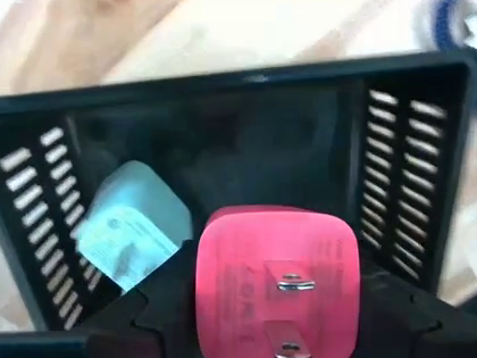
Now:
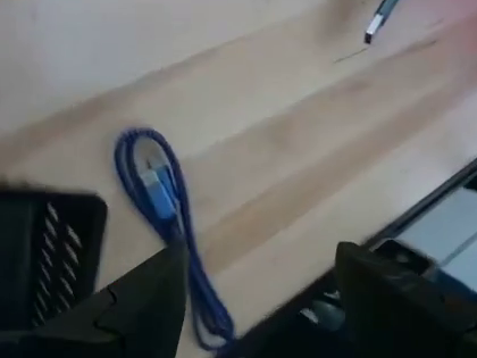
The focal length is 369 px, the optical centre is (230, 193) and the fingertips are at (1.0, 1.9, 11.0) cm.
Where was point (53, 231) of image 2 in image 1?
[386, 114]
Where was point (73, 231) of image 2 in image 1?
[423, 103]
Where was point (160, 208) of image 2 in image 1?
out of view
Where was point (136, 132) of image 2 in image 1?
out of view
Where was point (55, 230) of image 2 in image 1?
[388, 111]
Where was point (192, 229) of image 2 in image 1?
out of view
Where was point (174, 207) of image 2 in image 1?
out of view
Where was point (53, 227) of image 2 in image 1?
[385, 110]
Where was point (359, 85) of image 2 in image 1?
out of view
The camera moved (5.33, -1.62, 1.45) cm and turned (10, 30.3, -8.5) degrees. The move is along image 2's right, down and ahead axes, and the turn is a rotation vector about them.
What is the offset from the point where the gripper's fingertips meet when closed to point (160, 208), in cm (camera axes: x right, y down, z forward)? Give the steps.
Same point in image 1: out of view, so can't triangulate
Depth ≈ 17.8 cm
Right of the camera = (x − centre x) × depth / focal length = (160 − 230) × 17.8 / 369 = -3.4 cm
Down from the camera = (y − centre y) × depth / focal length = (208 − 193) × 17.8 / 369 = 0.7 cm
From the fingertips = (right, down, depth) − fingertips = (-3.4, 0.7, 17.8) − (1.0, 1.9, 11.0) = (-4.4, -1.2, 6.8) cm
Between the fingers? no
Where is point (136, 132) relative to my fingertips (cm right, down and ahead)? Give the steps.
Same point in image 1: out of view, so can't triangulate
Depth ≈ 16.8 cm
Right of the camera = (x − centre x) × depth / focal length = (136 − 230) × 16.8 / 369 = -4.3 cm
Down from the camera = (y − centre y) × depth / focal length = (132 − 193) × 16.8 / 369 = -2.8 cm
From the fingertips = (right, down, depth) − fingertips = (-4.3, -2.8, 16.8) − (1.0, 1.9, 11.0) = (-5.3, -4.7, 5.8) cm
Between the fingers? no
